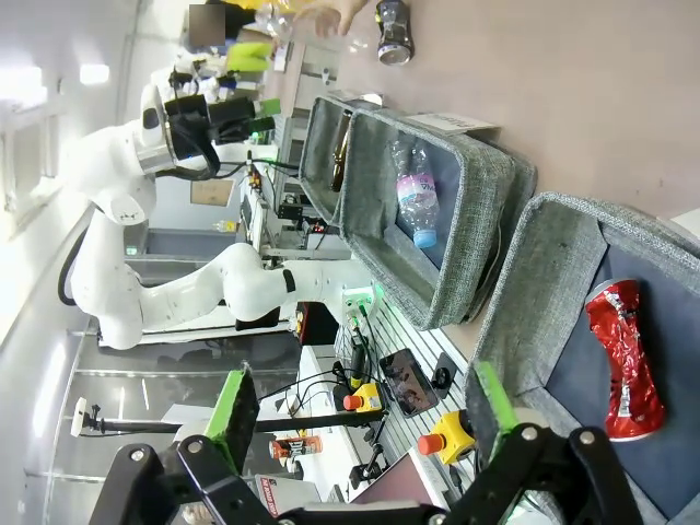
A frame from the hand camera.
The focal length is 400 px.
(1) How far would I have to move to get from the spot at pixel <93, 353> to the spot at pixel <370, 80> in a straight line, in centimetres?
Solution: 370.3 cm
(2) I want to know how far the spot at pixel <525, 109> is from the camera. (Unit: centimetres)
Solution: 39.4 cm
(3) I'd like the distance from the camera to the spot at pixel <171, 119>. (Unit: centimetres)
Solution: 48.0 cm
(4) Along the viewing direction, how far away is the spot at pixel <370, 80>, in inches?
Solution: 30.8 in
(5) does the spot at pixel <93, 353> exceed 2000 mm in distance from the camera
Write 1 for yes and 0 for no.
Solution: 1
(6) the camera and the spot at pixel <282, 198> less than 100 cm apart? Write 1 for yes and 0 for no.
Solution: 0
